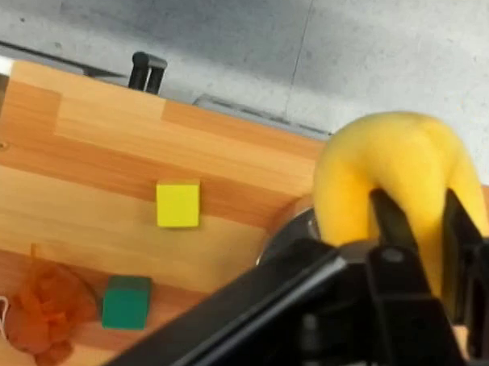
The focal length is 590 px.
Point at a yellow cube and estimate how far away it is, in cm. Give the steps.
Location: (177, 203)
Edge pixels: (178, 181), (178, 228)
Size in pixels = 228 - 181 = 47 px
Actual size ≈ 3.3 cm
Distance from the camera = focal length * actual size / size in pixels = 590 * 3.3 / 47 = 41.4 cm
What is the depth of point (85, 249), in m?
0.434
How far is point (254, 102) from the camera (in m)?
1.001
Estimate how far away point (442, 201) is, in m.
0.160
